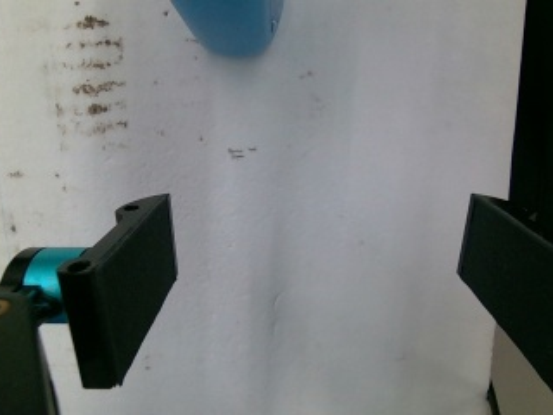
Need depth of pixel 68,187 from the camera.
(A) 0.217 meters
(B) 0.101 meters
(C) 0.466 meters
(A)

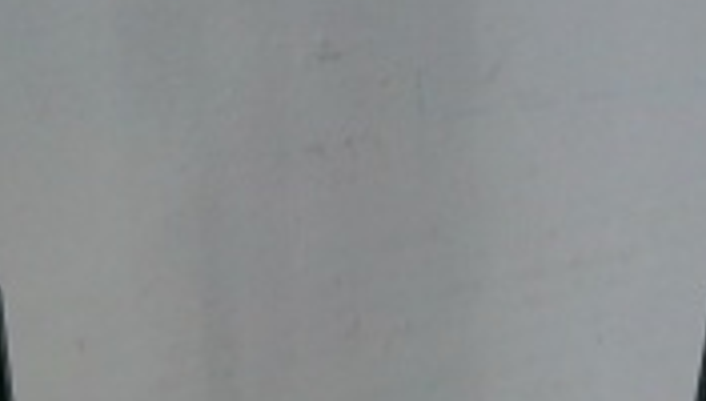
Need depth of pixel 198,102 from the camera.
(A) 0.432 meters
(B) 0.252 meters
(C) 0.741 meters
(B)

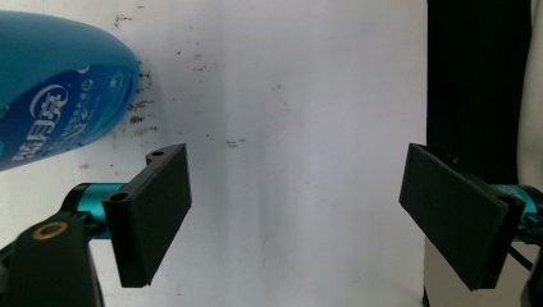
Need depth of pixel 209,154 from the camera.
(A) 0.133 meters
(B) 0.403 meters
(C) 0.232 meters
(C)

